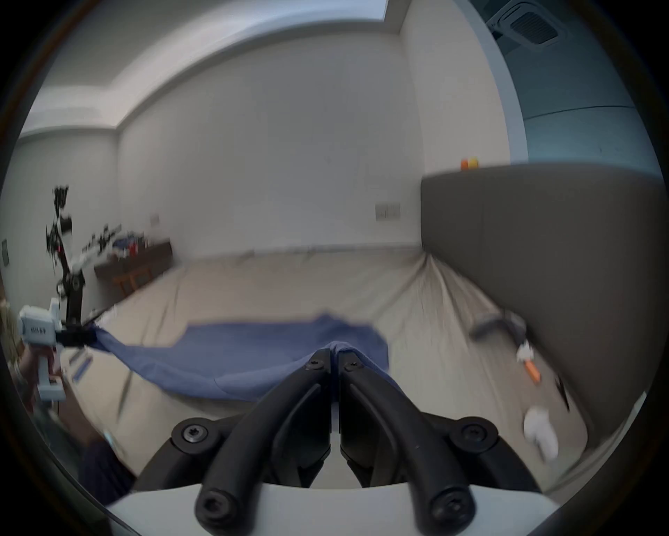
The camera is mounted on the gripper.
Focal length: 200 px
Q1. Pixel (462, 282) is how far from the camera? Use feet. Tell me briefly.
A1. 2.5 feet from the camera.

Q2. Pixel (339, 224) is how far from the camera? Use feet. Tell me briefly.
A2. 4.5 feet from the camera.

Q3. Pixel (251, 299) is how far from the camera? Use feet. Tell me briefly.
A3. 2.6 feet from the camera.

